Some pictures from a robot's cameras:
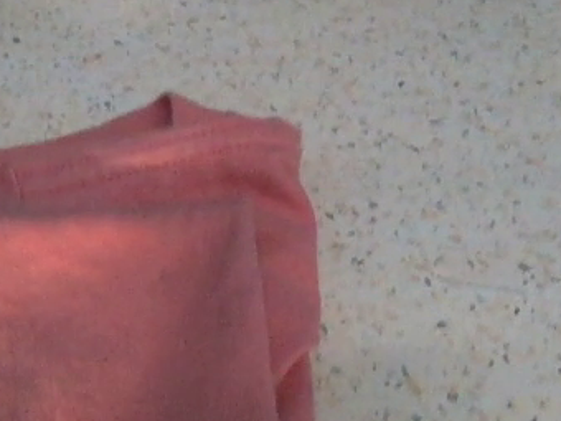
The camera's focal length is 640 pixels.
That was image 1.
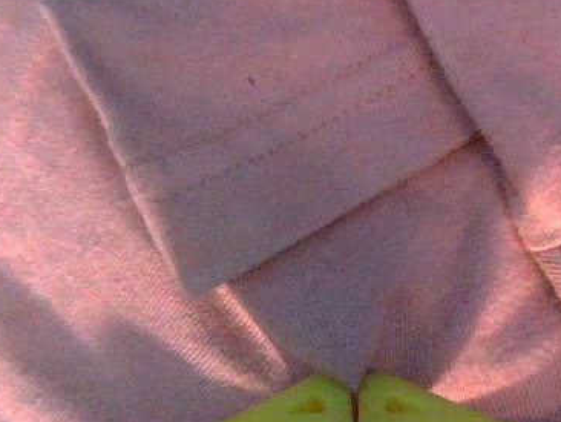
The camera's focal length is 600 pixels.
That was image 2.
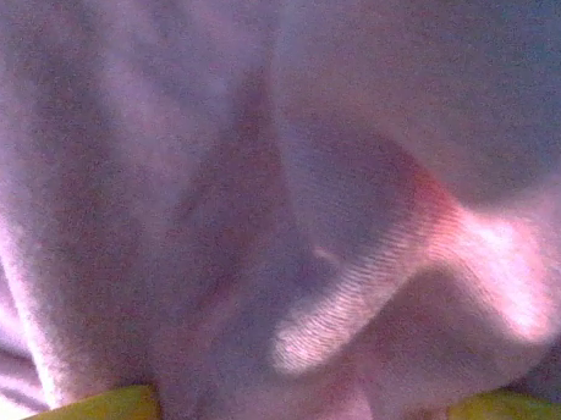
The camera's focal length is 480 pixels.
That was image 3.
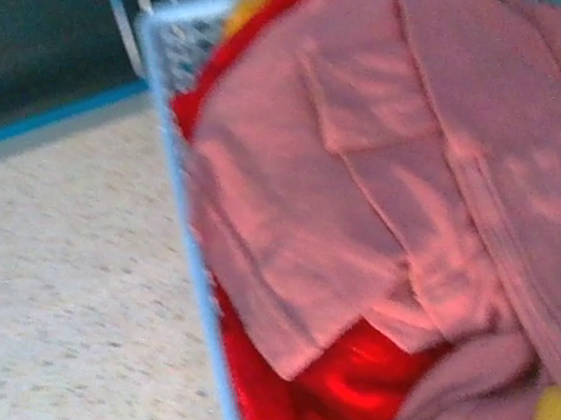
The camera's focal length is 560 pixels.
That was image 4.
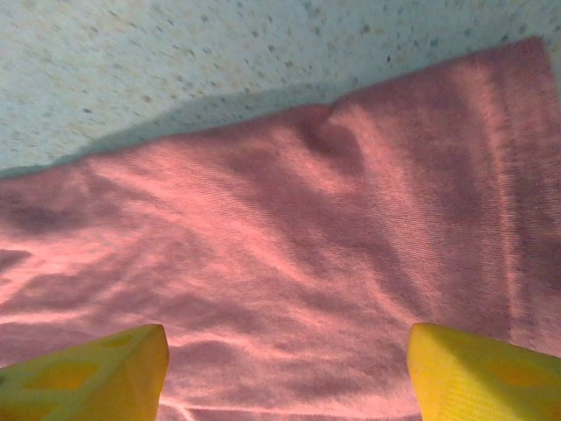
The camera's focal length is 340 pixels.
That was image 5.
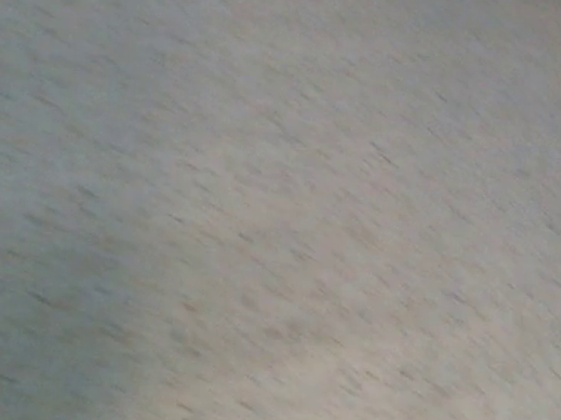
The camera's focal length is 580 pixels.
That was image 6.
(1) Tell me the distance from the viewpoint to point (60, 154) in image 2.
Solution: 10.9cm
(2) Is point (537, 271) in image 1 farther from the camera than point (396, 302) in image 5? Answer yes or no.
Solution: Yes
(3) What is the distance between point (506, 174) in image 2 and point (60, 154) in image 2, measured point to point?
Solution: 7.6cm
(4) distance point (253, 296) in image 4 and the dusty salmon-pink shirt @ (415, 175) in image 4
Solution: 8.9cm
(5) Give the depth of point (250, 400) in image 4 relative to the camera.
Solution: 22.6cm
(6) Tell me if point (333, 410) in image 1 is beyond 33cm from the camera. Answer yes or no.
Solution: No
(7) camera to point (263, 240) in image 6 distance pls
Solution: 29.5cm
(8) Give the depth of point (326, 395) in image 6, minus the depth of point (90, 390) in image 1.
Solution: 10.7cm
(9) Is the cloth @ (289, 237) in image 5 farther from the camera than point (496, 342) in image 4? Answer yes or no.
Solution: No
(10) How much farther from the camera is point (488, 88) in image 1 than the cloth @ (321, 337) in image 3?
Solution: 20.9cm
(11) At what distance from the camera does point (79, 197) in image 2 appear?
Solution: 10.8cm
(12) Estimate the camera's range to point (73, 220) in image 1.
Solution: 18.1cm
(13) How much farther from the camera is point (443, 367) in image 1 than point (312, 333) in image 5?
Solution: 3.4cm
